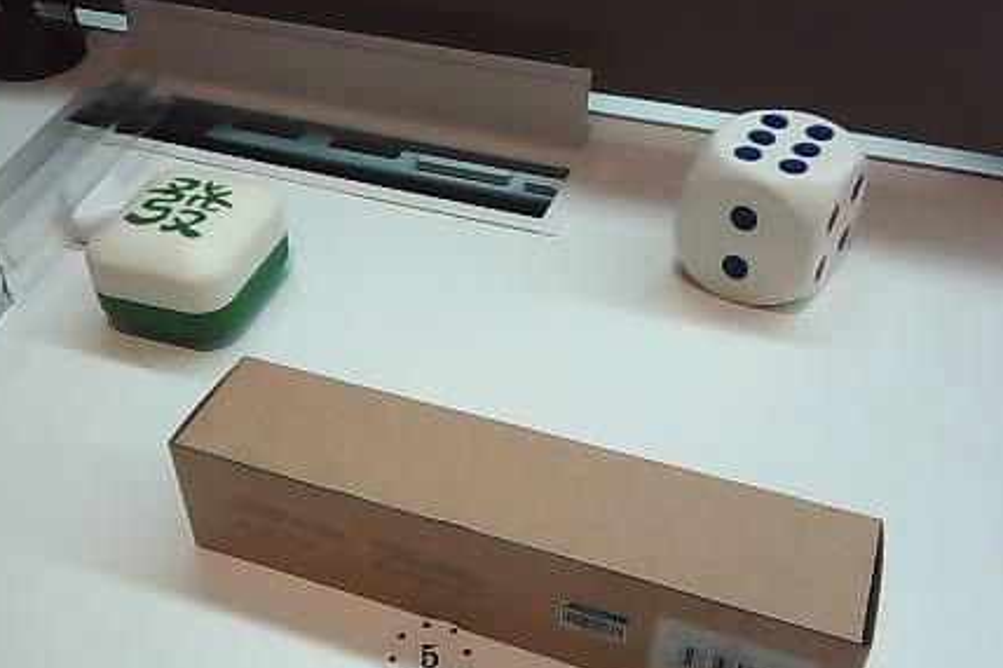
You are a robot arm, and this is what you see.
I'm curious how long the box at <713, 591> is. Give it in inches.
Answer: It measures roughly 11.4 inches.
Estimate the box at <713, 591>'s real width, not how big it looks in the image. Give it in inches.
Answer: 3.5 inches, roughly.
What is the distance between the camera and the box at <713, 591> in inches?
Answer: Around 15.6 inches.
